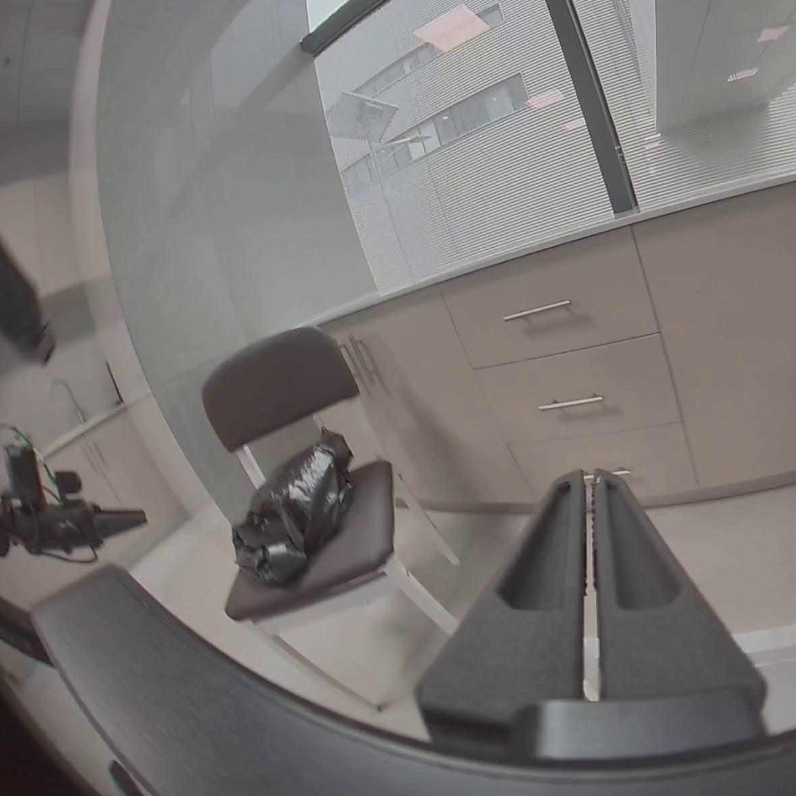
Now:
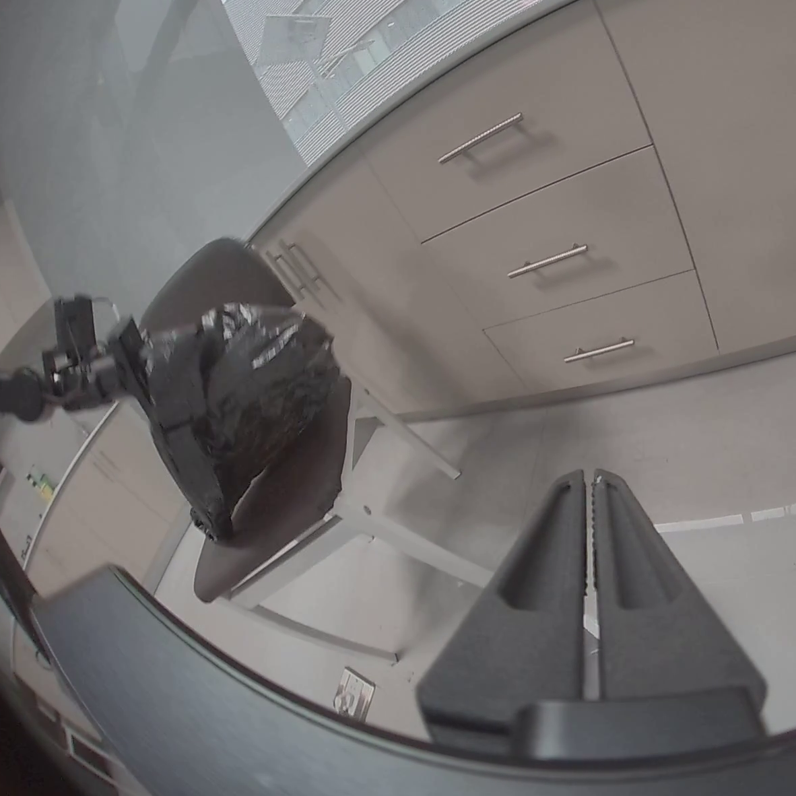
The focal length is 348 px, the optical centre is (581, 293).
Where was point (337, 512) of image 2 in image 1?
[386, 569]
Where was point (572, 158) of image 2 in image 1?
[601, 335]
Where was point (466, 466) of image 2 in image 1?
[466, 556]
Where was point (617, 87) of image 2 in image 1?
[639, 292]
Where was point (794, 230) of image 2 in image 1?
[761, 399]
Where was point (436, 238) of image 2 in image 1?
[486, 369]
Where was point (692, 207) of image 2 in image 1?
[684, 378]
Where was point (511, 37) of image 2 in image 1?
[570, 245]
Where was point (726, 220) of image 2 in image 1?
[709, 389]
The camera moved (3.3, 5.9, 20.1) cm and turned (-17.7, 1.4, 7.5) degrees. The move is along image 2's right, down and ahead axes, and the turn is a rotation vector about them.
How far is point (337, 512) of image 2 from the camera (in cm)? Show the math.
Match in image 1: (386, 569)
Lens distortion: too large to triangulate
Estimated depth ≈ 33.8 cm
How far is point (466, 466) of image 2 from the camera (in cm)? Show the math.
Match in image 1: (466, 556)
Lens distortion: too large to triangulate
Estimated depth ≈ 86.8 cm
